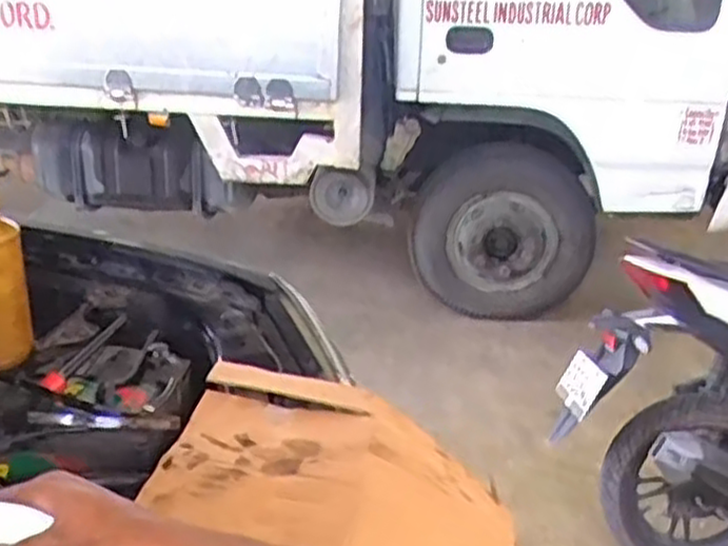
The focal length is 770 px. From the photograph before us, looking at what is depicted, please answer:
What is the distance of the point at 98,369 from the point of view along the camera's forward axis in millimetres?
904

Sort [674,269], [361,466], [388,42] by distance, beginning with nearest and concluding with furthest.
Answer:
[361,466], [674,269], [388,42]

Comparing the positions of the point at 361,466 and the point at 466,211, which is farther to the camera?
the point at 466,211

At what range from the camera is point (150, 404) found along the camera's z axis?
2.744 ft

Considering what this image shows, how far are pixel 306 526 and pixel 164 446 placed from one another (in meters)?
0.165

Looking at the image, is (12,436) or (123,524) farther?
(12,436)

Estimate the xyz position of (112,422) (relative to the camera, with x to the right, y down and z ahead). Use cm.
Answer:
(-25.0, 14.8, 76.6)

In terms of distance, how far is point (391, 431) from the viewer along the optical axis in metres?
0.885

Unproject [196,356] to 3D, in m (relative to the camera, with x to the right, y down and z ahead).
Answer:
(-0.247, 0.123, 1.136)

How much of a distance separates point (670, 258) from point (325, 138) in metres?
1.411

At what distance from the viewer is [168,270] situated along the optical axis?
107.4cm

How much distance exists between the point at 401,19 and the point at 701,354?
4.686 feet

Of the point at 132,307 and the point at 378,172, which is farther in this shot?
the point at 378,172

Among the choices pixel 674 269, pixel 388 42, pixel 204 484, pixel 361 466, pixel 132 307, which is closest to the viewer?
pixel 204 484

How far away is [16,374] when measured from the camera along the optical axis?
849 mm

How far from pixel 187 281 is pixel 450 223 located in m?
1.851

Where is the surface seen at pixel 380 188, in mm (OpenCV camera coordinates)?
(64, -325, 2963)

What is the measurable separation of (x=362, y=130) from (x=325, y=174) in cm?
25.7

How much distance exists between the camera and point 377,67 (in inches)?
105.96

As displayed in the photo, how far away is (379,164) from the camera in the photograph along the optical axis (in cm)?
288.2

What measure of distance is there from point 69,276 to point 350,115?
181.1 centimetres

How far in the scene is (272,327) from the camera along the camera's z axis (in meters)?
1.070

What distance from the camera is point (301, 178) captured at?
2.954m
